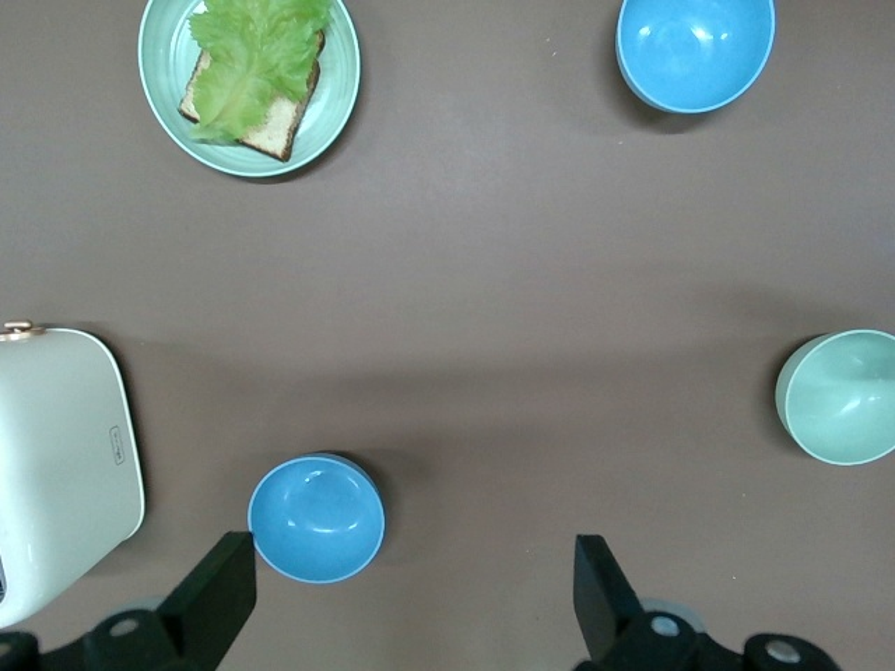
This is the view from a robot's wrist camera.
Q1. Measure how far the white toaster located at (70, 467) is from the gripper's fingertips. No need to be exact.
A1. 44 cm in a straight line.

